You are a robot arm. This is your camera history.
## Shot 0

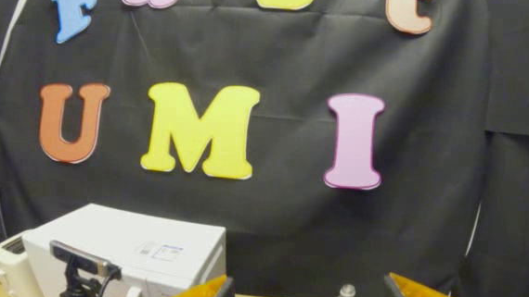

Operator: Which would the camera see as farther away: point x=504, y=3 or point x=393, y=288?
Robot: point x=504, y=3
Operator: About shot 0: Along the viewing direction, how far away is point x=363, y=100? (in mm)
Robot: 797
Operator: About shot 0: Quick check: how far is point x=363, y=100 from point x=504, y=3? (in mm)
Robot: 653
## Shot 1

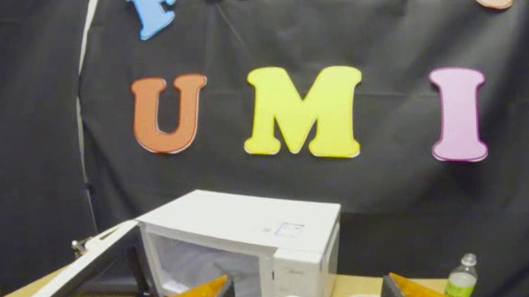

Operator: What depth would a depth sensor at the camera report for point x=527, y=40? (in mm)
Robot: 569
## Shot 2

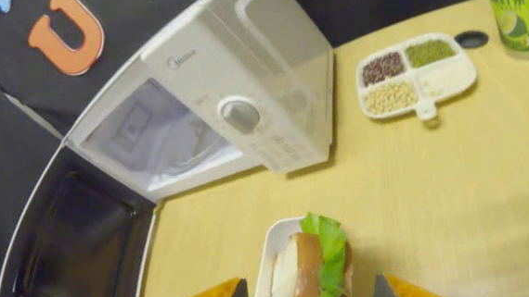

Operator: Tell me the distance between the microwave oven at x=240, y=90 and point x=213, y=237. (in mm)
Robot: 263
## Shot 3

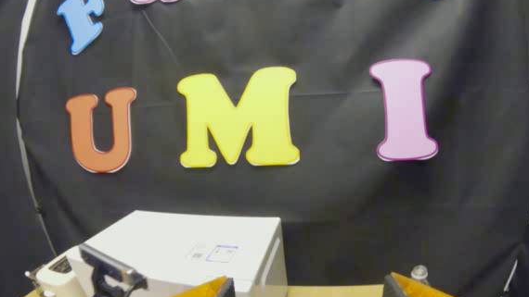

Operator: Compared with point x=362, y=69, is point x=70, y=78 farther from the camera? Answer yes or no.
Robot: yes
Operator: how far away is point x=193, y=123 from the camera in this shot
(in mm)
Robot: 840
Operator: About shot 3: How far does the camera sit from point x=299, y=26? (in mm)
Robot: 758
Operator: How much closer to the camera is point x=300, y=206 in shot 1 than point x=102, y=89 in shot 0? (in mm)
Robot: 117
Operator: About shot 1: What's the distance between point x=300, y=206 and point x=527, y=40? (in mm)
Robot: 891
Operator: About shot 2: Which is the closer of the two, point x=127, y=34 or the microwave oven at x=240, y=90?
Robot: microwave oven at x=240, y=90
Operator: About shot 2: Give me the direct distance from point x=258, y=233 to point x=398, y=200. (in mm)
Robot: 186
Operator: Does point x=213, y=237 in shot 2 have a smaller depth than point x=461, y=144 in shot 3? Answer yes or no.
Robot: yes
